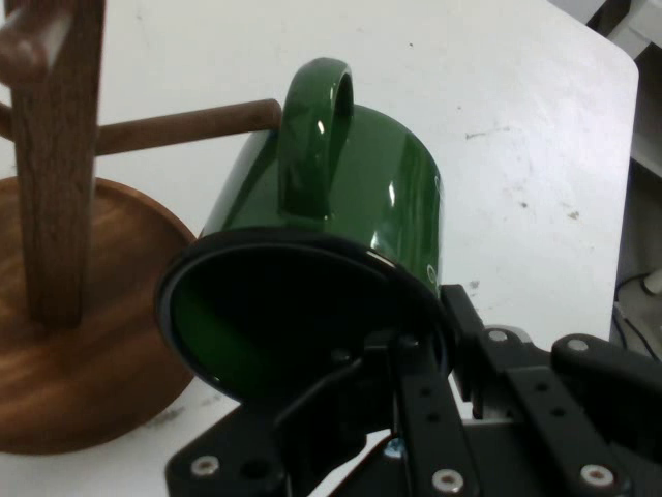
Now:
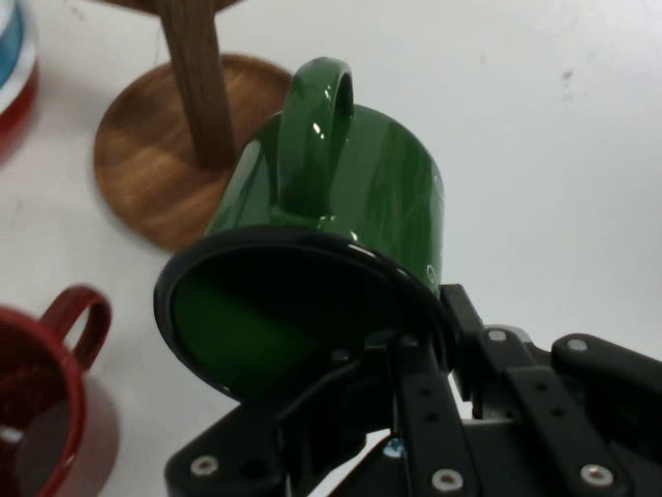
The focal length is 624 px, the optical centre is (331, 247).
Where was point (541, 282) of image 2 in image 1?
out of view
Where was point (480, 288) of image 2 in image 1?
out of view
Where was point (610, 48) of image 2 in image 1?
[518, 272]
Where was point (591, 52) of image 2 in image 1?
[500, 273]
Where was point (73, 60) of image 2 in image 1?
out of view
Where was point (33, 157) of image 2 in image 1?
out of view
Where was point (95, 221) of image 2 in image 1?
out of view
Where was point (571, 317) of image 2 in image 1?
out of view
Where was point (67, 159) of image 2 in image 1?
out of view
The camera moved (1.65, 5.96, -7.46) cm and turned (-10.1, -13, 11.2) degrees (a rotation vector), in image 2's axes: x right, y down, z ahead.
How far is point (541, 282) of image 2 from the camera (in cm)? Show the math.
Same point in image 1: out of view, so can't triangulate
Estimated depth ≈ 40.6 cm
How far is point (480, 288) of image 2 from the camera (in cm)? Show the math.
Same point in image 1: out of view, so can't triangulate
Estimated depth ≈ 39.9 cm
